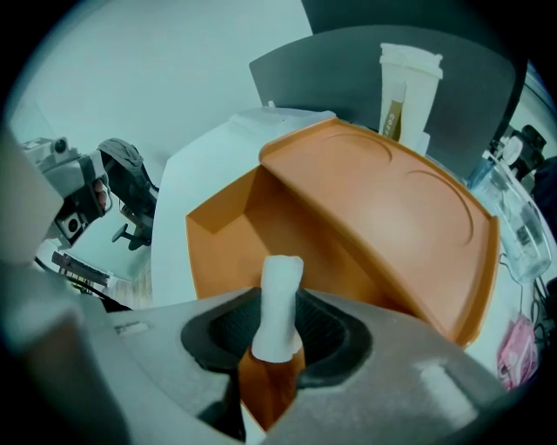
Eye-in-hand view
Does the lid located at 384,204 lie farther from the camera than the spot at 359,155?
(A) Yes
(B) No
B
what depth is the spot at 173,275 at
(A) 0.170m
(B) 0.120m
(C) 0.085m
A
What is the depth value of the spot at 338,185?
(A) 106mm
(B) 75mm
A
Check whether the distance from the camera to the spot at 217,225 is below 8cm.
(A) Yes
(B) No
B
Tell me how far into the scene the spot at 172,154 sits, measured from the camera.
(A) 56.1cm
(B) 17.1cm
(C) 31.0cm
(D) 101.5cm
D
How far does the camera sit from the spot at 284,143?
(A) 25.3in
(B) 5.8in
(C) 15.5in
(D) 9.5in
B
